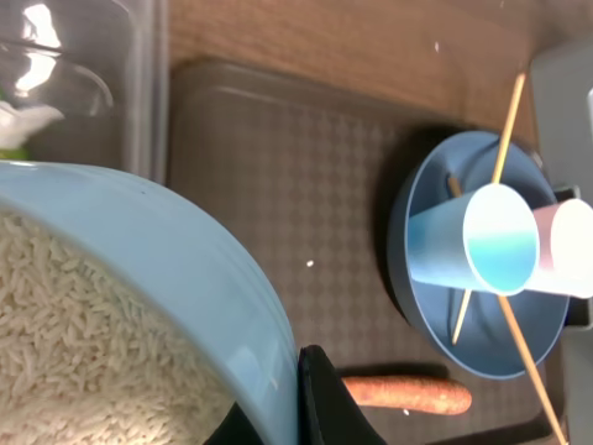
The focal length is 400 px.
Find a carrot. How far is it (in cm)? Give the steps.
Pixel: (425, 394)
Opposite edges: (405, 408), (408, 376)
Apparent size = sqrt((408 - 405)^2 + (408 - 376)^2) = 32 px
Real size: about 2.3 cm
Distance = focal length * real size / apparent size = 400 * 2.3 / 32 = 28.7 cm
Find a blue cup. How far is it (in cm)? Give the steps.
Pixel: (447, 261)
Opposite edges: (473, 192), (473, 289)
Apparent size = 289 - 192 = 97 px
Real size: about 6.7 cm
Distance = focal length * real size / apparent size = 400 * 6.7 / 97 = 27.6 cm
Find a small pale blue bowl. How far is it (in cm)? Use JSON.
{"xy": [486, 354], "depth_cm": 34.9}
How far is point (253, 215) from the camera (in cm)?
29.3
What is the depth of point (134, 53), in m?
0.273
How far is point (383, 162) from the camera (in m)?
0.354
